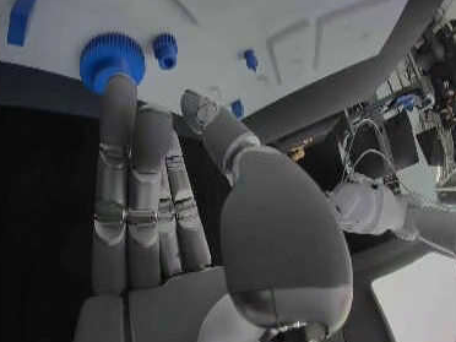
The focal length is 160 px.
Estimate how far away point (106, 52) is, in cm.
10.0
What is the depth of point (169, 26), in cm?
11.4
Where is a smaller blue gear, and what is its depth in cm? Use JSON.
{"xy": [167, 49], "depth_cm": 11.6}
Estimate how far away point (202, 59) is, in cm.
16.2
